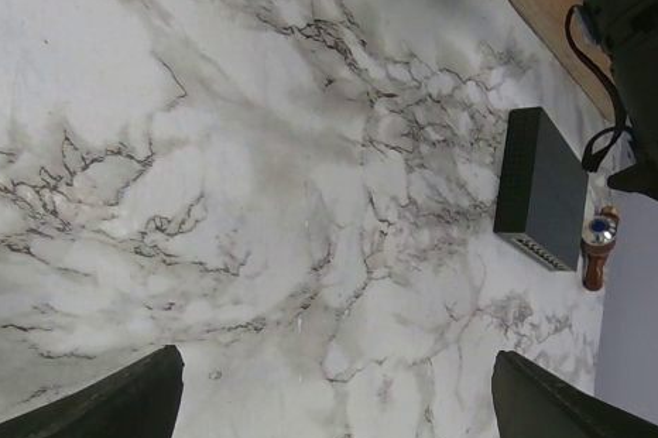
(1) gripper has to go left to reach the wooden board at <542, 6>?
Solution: No.
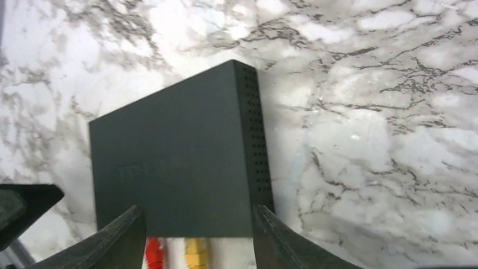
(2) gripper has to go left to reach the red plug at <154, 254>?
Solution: Yes.
